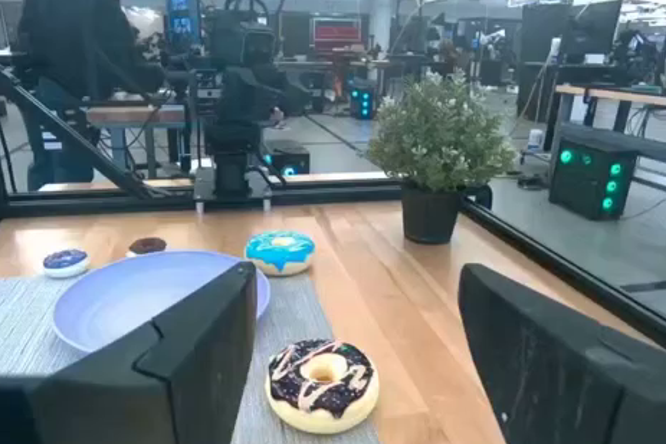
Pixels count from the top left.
If the lilac plate located at (x=138, y=286) were knocked straight sideways toward the closer of the photo's left and right edges, which edge would it head for, right or left?
Left.
To slide the lilac plate located at (x=138, y=286) toward the centre of the photo, which side of it should you push on, right or left?
Left.
To back off from the blue donut located at (x=278, y=247), should the gripper head left or right in the camera's view?
Right.
